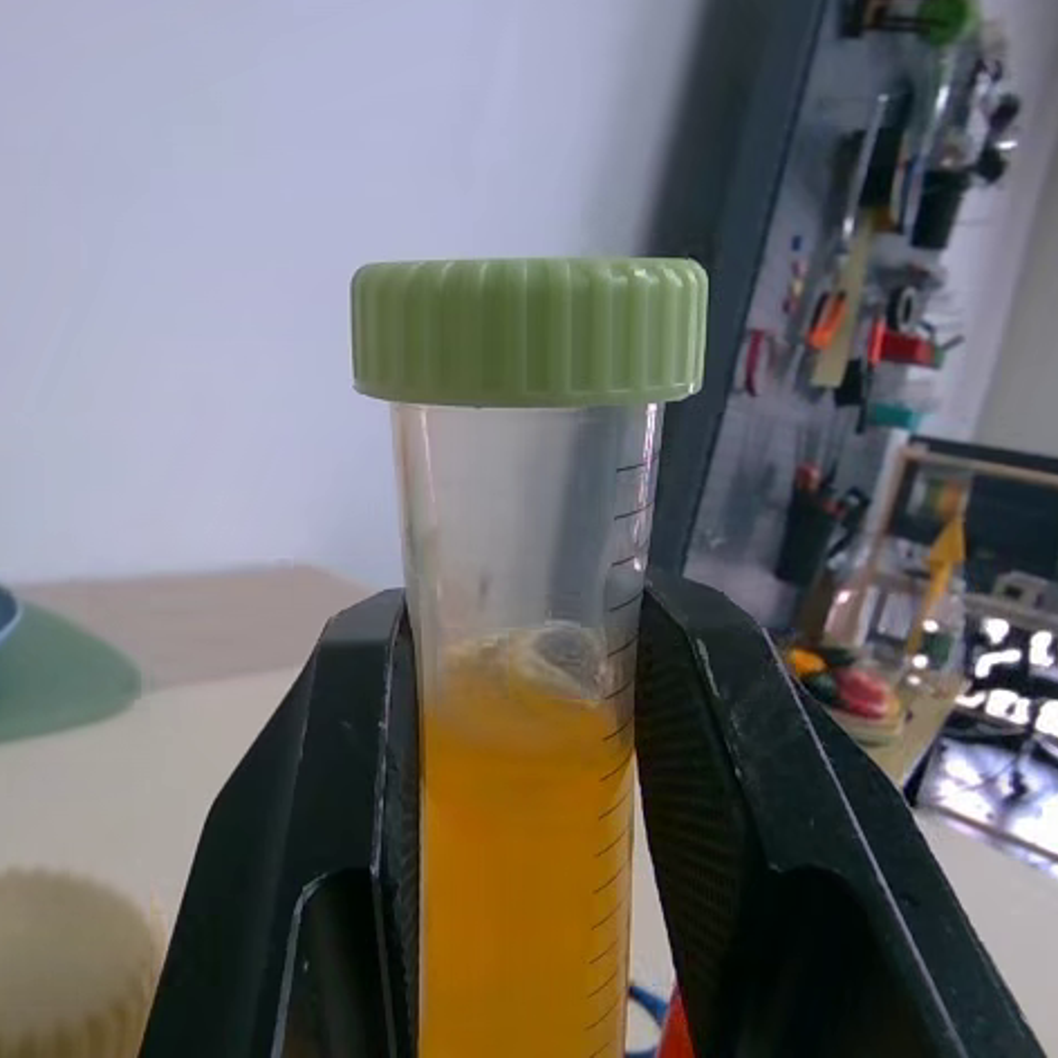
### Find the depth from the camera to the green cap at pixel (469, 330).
Close to 7 cm.

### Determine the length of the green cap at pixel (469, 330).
About 3 cm.

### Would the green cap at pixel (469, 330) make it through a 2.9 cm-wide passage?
Yes

